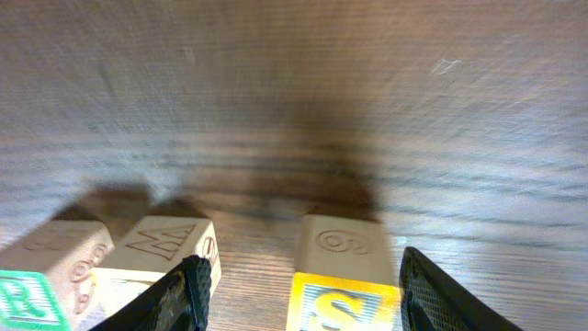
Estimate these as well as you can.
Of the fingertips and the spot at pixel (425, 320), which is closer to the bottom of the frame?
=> the spot at pixel (425, 320)
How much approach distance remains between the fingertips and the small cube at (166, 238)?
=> around 0.015 metres
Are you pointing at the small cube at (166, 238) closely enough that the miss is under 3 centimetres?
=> no
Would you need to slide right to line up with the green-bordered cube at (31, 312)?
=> no
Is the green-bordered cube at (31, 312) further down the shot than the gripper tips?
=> yes
